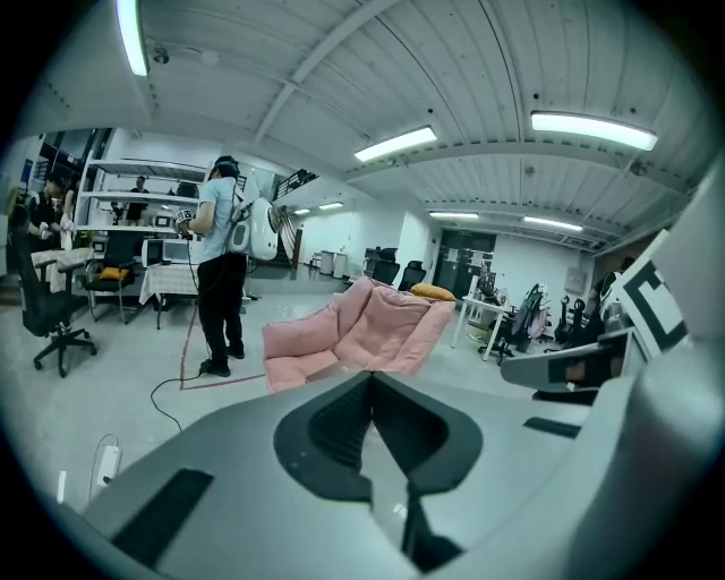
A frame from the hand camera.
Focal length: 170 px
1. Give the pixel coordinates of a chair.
363,329
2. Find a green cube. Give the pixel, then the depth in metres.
green cube not visible
